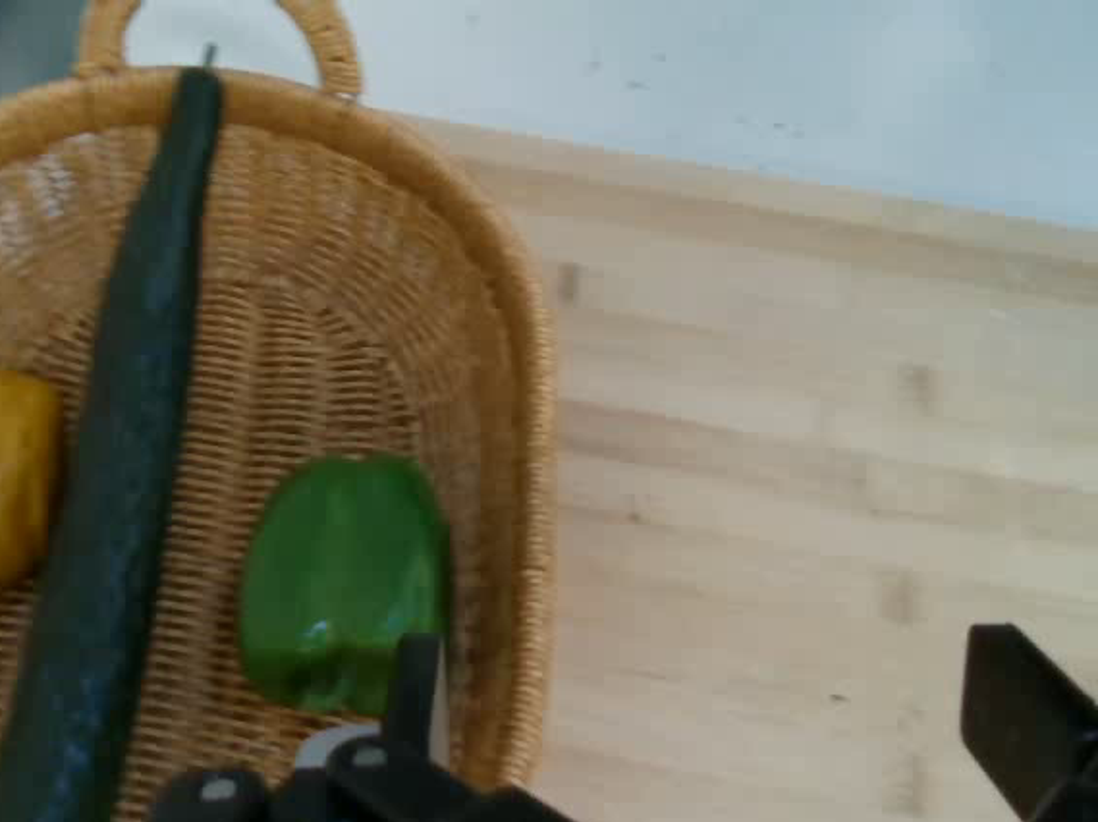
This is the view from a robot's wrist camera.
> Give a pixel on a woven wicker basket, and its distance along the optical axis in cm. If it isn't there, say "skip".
<500, 384>, 44cm
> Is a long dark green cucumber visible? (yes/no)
yes
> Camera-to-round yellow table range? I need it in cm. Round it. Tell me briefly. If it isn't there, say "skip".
skip
